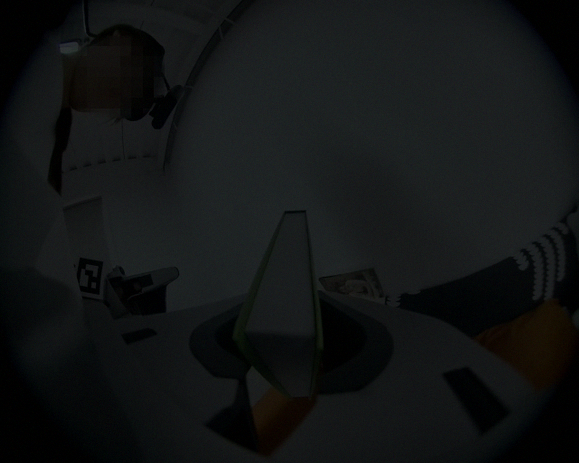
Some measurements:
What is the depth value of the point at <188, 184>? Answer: 118.1 cm
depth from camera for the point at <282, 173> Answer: 52.3 cm
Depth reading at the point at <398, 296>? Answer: 36.6 cm
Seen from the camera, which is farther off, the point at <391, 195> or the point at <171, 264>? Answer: the point at <171, 264>
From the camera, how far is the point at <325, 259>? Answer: 51.0 cm
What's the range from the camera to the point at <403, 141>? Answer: 27.4 cm
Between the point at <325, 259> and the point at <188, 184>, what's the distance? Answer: 147.4 cm
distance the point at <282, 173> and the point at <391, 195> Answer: 39.3 cm
